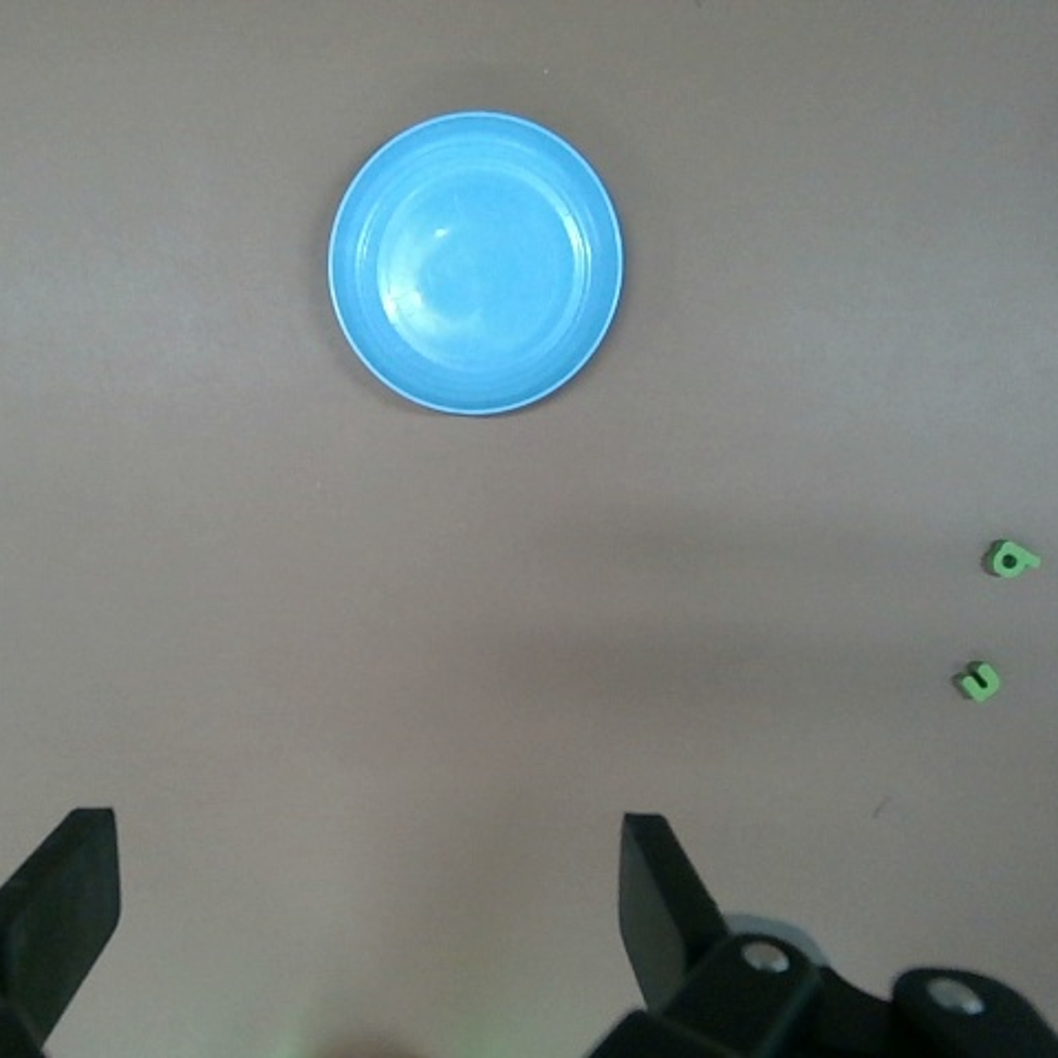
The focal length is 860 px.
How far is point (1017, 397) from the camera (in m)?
0.614
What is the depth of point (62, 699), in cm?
65.5
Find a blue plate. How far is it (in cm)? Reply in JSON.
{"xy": [479, 265], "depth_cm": 59.8}
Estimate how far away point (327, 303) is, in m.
0.609
